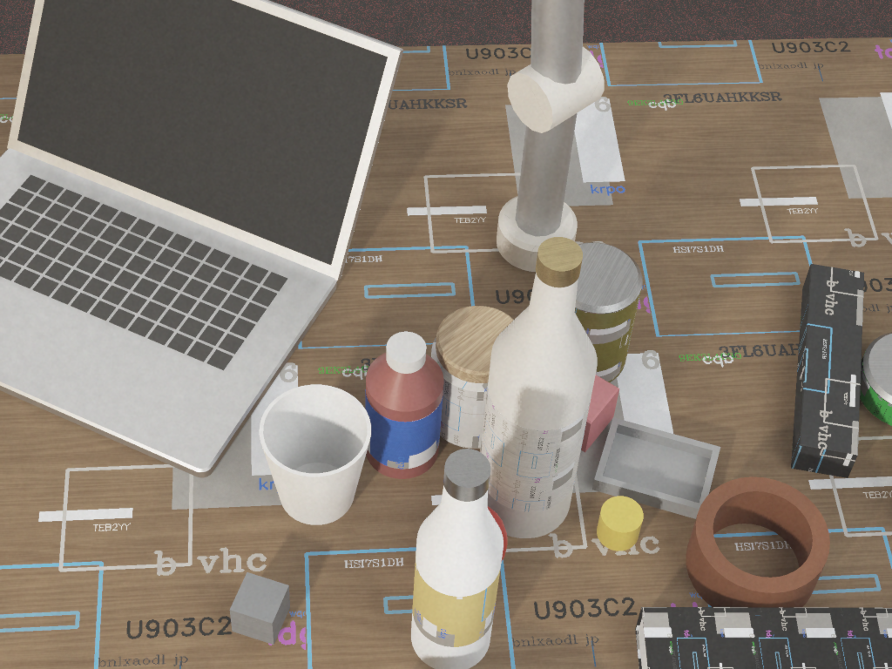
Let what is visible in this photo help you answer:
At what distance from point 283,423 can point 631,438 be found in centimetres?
29.0

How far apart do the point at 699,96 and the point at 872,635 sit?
60.5 centimetres

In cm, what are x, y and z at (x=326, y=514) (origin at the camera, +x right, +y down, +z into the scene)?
(-9.3, 14.0, 131.5)

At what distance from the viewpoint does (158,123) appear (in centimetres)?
148.7

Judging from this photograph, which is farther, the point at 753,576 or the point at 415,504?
the point at 415,504

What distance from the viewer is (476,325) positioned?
132.6 cm

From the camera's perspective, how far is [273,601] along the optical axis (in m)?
1.25

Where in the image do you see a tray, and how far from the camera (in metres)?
(656, 468), 1.374 metres

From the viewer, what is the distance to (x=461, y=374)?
1.30m

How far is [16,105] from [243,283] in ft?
0.92

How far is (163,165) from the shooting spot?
149.6 cm

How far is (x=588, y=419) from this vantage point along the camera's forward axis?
1.35m

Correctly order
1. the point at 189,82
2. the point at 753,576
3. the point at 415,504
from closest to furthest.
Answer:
the point at 753,576 → the point at 415,504 → the point at 189,82

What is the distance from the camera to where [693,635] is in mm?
1246

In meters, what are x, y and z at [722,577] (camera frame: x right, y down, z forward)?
(0.207, 0.182, 1.265)

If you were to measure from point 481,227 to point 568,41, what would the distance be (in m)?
0.26

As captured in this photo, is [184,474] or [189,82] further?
[189,82]

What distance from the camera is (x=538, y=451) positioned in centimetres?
123.4
